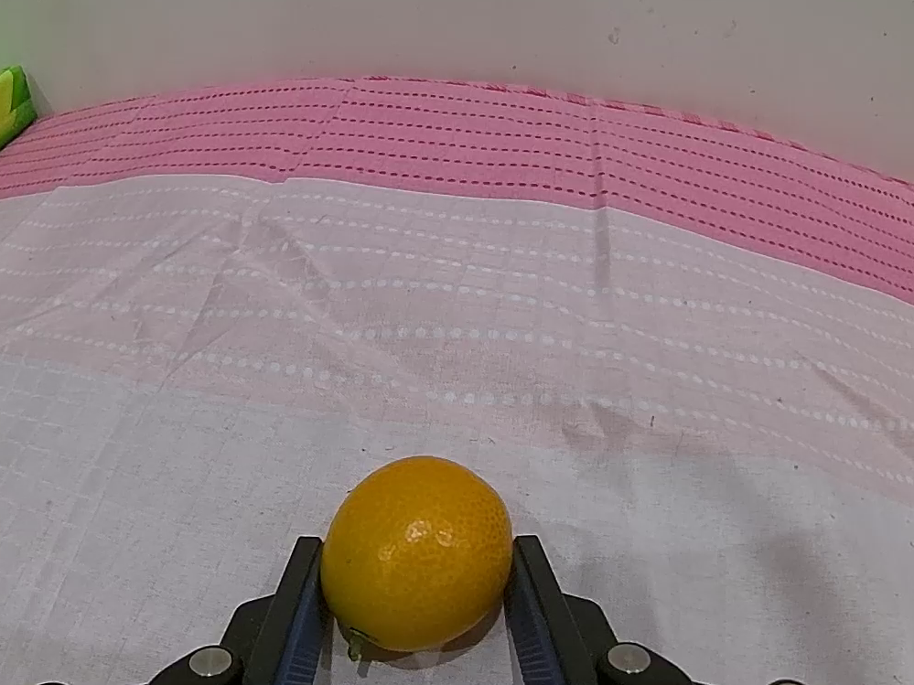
### 0.057 m wide hole, the orange at x=415, y=555 pass or not
(yes/no)
Yes.

### What depth would a depth sensor at the camera report for the orange at x=415, y=555? Tell me briefly.
Roughly 0.097 m.

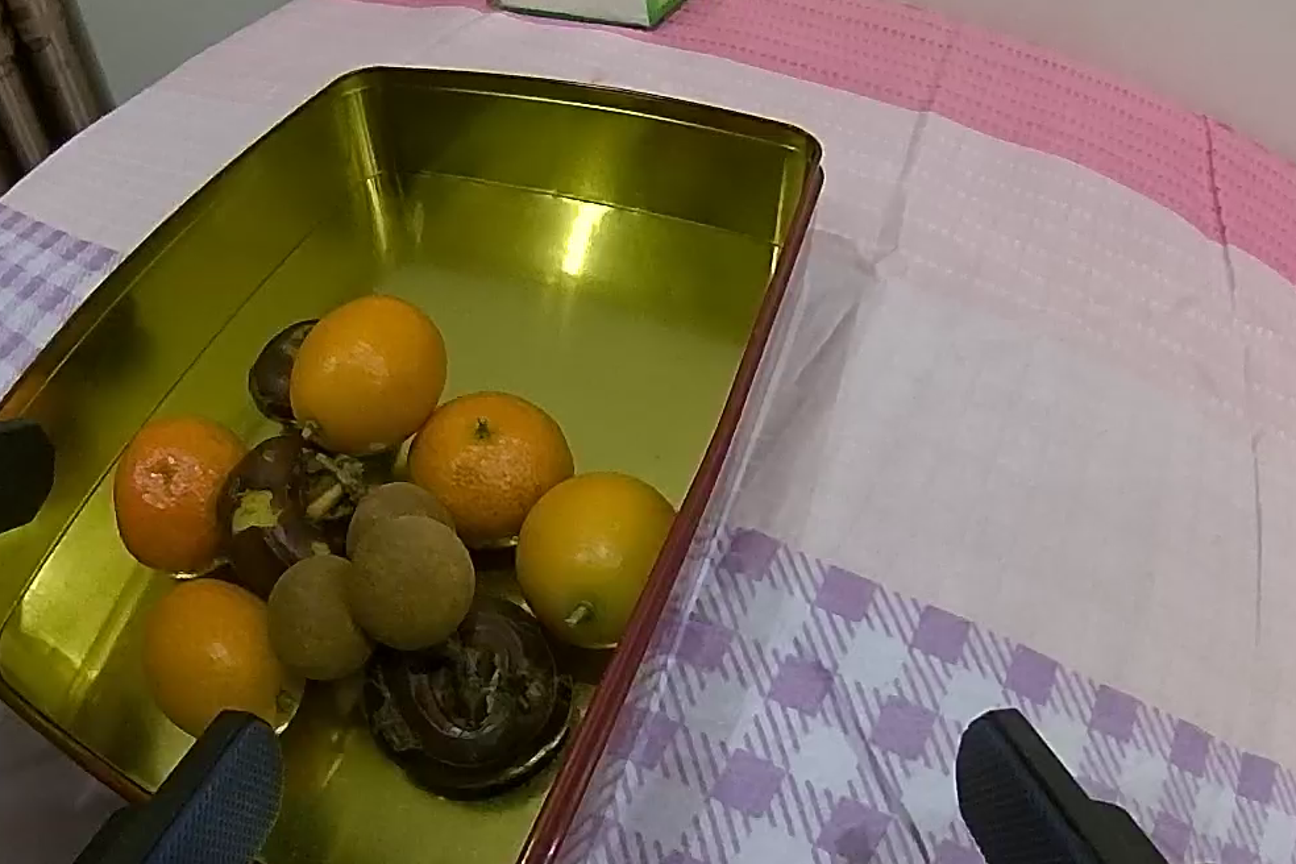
### What depth would a depth sensor at the camera report for the orange at x=365, y=377? Tell me briefly.
Roughly 0.175 m.

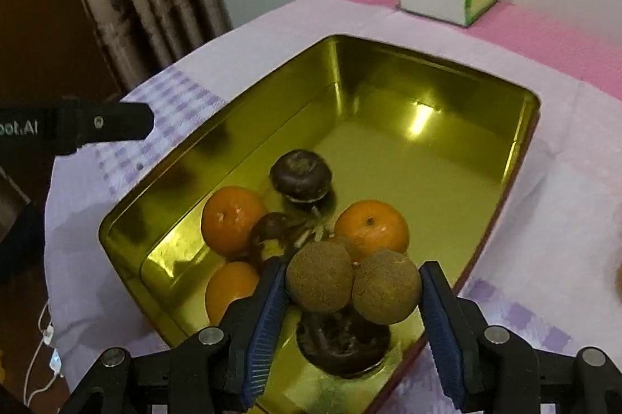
### What depth would a depth sensor at the camera report for the orange at x=231, y=210? Tell me briefly.
Roughly 0.176 m.

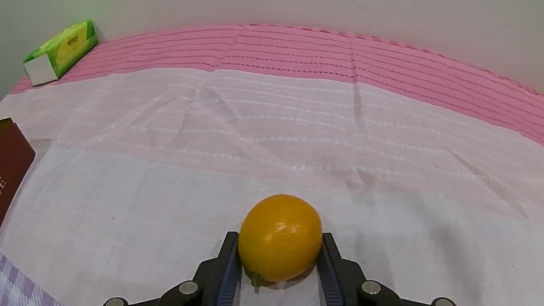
### What depth would a depth sensor at the camera report for the orange at x=281, y=229? Tell me briefly.
Roughly 0.099 m.

